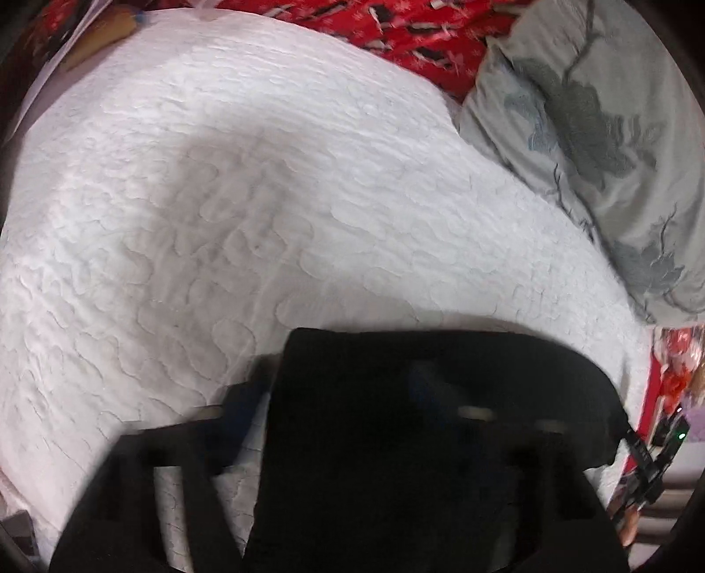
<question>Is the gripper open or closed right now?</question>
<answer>It looks open</answer>
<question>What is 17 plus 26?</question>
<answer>43</answer>
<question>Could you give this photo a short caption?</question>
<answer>Dark cloth on a quilted bed</answer>
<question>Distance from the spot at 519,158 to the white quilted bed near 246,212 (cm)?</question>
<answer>24.2</answer>
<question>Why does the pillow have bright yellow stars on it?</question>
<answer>It doesn't; it has dark floral shapes</answer>
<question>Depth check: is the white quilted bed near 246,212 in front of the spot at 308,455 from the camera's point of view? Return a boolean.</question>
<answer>False</answer>
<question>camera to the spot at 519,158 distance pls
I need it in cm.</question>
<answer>19.4</answer>
